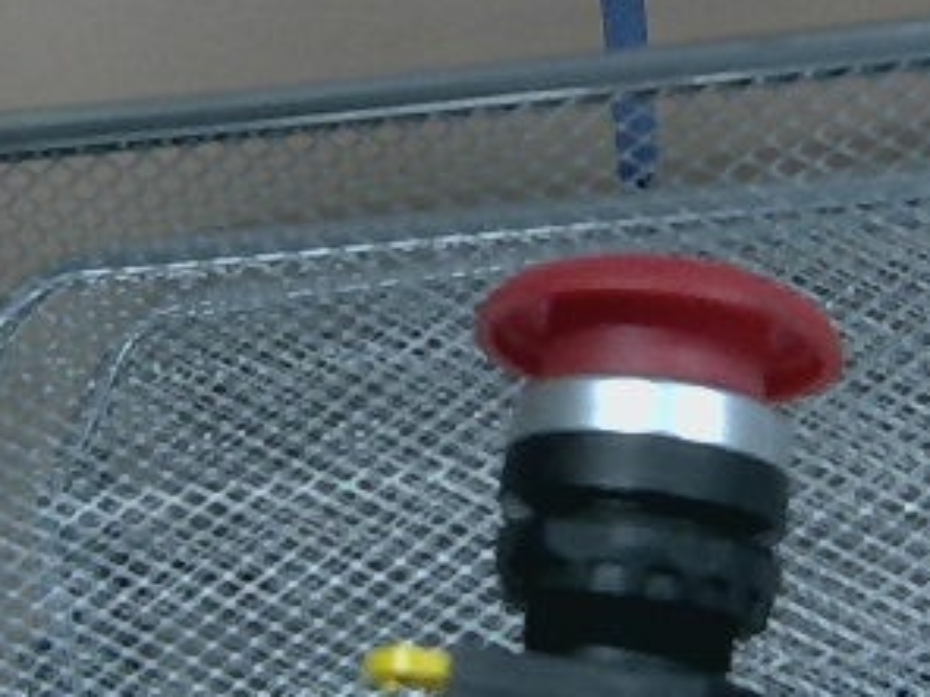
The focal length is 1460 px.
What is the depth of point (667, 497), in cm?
13.7
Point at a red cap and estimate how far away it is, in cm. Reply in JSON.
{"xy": [721, 324], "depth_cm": 14.6}
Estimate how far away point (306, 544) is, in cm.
32.9
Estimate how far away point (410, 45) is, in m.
0.347
